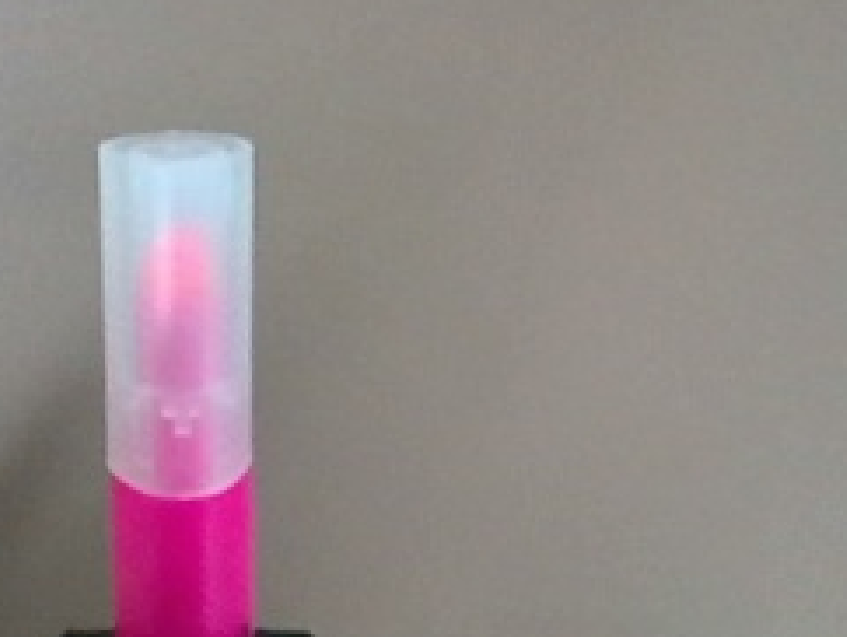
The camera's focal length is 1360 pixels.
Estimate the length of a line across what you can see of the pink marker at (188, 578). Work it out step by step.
Actual size ≈ 1.5 cm
Opposite edges: (116, 579), (253, 578)
Size in the image = √((253 - 116)² + (579 - 578)²) = 137 px
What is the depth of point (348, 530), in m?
0.40
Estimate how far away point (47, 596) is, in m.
0.37
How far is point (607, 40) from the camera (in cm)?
44.0
